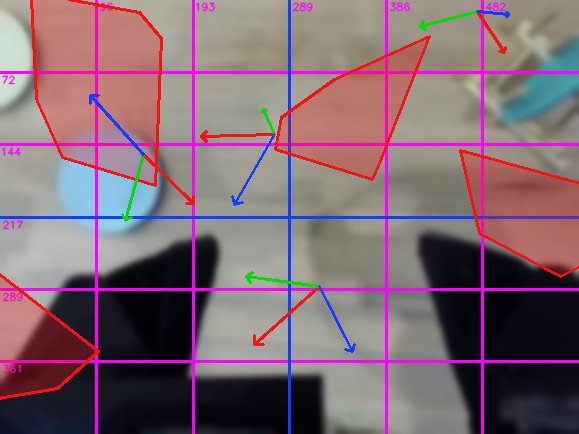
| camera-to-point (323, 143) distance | 45.7cm |
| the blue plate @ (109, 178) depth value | 48.7cm |
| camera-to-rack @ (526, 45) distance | 41.8cm |
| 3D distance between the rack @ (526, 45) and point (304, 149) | 24.1cm |
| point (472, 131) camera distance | 43.6cm |
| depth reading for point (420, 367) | 45.0cm |
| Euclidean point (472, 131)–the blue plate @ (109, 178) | 38.5cm |
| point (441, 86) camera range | 43.9cm |
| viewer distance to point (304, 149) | 46.0cm |
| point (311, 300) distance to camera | 46.4cm |
